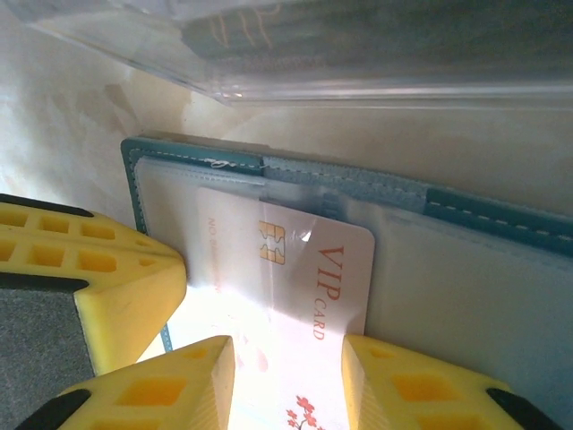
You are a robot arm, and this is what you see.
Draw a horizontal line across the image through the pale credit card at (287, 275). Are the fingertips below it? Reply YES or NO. YES
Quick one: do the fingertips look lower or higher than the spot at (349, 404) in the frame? higher
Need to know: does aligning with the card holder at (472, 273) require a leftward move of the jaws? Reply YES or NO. NO
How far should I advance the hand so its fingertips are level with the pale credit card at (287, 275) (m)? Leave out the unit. 0.011
